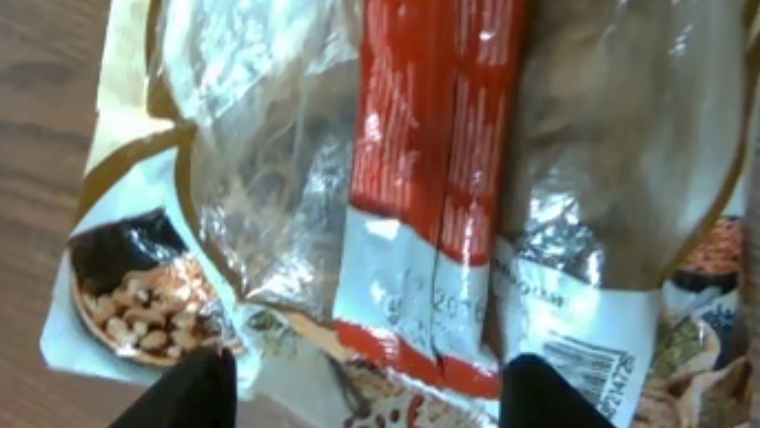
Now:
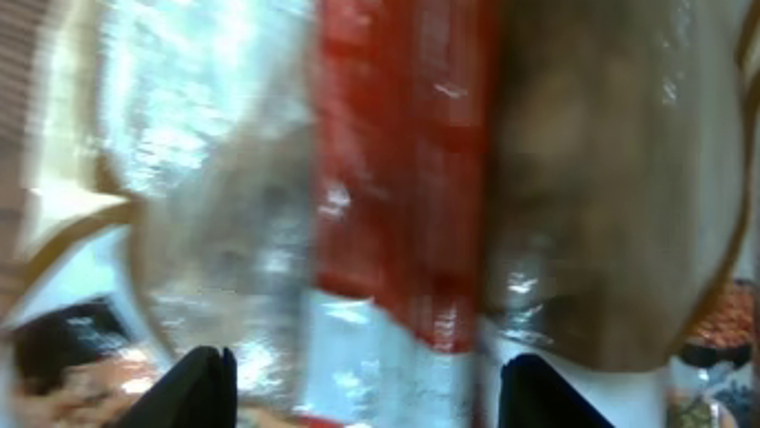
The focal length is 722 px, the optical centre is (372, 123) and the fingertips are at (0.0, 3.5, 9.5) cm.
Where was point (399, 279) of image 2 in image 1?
[429, 202]
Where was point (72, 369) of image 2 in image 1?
[130, 274]
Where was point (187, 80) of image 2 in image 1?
[240, 17]
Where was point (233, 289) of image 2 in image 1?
[276, 207]
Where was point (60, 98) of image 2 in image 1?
[122, 28]
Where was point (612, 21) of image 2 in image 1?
out of view
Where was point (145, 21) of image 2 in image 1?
out of view
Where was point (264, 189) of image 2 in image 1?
[309, 118]
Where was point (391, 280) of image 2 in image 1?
[421, 203]
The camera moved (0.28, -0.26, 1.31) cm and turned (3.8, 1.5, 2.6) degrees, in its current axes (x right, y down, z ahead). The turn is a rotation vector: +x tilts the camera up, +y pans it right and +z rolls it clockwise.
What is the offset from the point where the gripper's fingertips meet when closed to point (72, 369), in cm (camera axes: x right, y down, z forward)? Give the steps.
Same point in image 1: (130, 274)
Lens distortion: small
With the camera's turn undone = (130, 274) rotated by (-3.8, -1.5, -2.6) degrees = (113, 338)
Parallax in x = 113 - 72 = 41 px
Pixels from centre = 113 - 372 = -259 px
Depth = (focal length * move right - pixels from centre * move ahead) / parallax = (722 * 0.28 - (-259) * 1.31) / 41 = (202.16 - (-339.29)) / 41 = 541.45 / 41 = 13.2 cm
Right of the camera = (x - centre x) * depth / focal length = (72 - 372) * 13.2 / 722 = -5.5 cm
Down from the camera = (y - centre y) * depth / focal length = (369 - 123) * 13.2 / 722 = 4.5 cm
Offset = (right, down, depth) - fingertips = (-5.5, 4.5, 13.2) - (0.0, 3.5, 9.5) = (-5.5, 1.0, 3.7) cm
Would the fingertips close on that exact spot? no
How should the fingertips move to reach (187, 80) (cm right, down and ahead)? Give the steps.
Same point in image 1: (240, 17)
Lens distortion: small
With the camera's turn undone = (240, 17) rotated by (-3.8, -1.5, -2.6) degrees = (218, 72)
Parallax in x = 218 - 187 = 31 px
Pixels from centre = 218 - 372 = -154 px
Depth = (focal length * move right - pixels from centre * move ahead) / parallax = (722 * 0.28 - (-154) * 1.31) / 31 = (202.16 - (-201.74)) / 31 = 403.9 / 31 = 13.0 cm
Right of the camera = (x - centre x) * depth / focal length = (187 - 372) * 13.0 / 722 = -3.3 cm
Down from the camera = (y - centre y) * depth / focal length = (80 - 123) * 13.0 / 722 = -0.8 cm
Offset = (right, down, depth) - fingertips = (-3.3, -0.8, 13.0) - (0.0, 3.5, 9.5) = (-3.3, -4.3, 3.5) cm
Would the fingertips close on that exact spot? no
